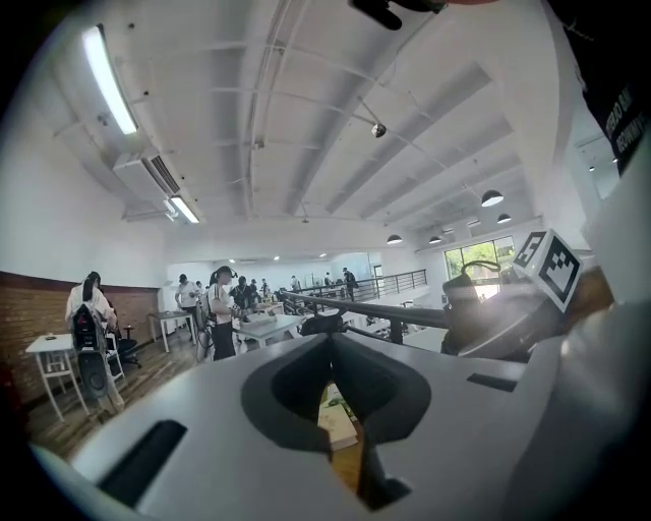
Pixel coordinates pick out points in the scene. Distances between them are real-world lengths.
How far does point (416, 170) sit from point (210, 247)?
18.309 ft

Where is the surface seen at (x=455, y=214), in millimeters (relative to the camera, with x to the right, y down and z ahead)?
(4842, -1724, 4700)

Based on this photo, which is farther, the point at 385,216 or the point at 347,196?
the point at 385,216

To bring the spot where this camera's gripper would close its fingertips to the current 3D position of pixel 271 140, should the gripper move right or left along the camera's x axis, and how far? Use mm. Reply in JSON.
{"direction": "left", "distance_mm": 861}

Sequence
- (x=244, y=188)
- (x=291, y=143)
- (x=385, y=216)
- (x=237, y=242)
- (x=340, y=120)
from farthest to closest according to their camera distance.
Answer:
1. (x=385, y=216)
2. (x=237, y=242)
3. (x=244, y=188)
4. (x=291, y=143)
5. (x=340, y=120)

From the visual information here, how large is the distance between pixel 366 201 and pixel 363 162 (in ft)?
5.61

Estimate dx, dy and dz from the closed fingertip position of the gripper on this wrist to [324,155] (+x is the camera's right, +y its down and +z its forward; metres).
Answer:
(-0.043, -1.831, 2.206)

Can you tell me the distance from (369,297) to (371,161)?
4207 millimetres

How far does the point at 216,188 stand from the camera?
8.374ft

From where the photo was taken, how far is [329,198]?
13.839 ft

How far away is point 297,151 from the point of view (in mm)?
2260

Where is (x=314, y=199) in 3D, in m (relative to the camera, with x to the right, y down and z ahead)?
(-0.340, -1.667, 4.107)

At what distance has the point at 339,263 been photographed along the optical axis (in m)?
4.99

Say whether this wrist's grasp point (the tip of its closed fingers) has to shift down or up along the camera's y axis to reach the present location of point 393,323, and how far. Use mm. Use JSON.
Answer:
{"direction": "down", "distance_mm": 308}

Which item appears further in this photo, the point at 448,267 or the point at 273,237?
the point at 448,267

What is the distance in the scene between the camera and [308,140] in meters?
2.10

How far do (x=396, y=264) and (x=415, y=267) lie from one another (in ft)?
3.43

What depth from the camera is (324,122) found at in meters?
1.80

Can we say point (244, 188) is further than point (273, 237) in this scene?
No

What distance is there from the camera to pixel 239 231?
3.84 meters

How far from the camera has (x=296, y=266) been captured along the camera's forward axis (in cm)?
495.4

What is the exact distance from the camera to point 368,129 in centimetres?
199.1

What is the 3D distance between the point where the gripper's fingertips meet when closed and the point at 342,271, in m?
4.93

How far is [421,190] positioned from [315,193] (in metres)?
2.96

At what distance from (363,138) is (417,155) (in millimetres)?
1295

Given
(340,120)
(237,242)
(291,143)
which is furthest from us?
(237,242)

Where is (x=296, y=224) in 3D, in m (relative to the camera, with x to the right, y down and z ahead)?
(-0.903, -1.047, 4.430)
